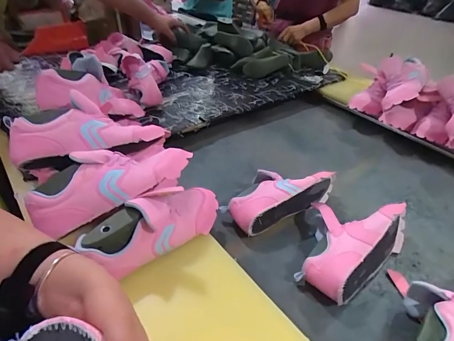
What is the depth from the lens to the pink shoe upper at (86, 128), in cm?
58.9
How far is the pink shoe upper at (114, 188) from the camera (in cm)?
52.3
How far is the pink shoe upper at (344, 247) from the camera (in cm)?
59.6
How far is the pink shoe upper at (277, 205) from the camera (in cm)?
69.7
